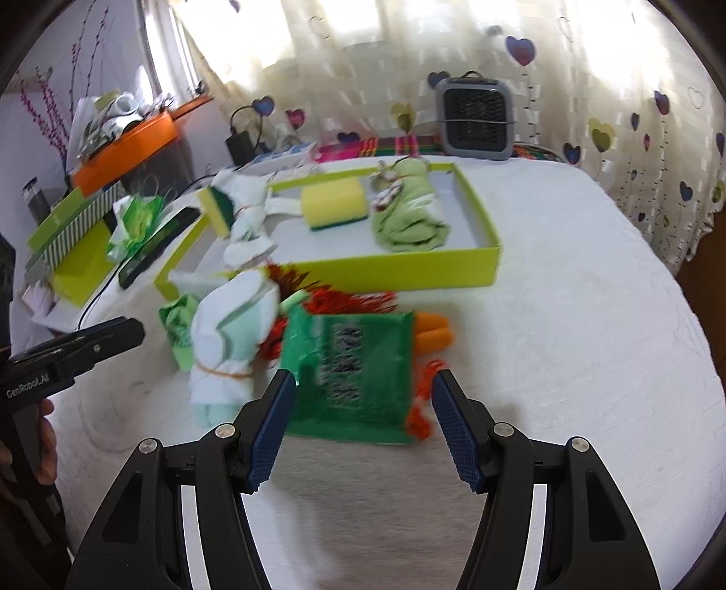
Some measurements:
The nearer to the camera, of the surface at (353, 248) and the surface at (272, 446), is the surface at (272, 446).
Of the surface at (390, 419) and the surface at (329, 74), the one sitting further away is the surface at (329, 74).
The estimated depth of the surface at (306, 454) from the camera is 0.12 meters.
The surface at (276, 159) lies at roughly 0.44 meters from the camera.
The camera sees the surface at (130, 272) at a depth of 0.28 meters.
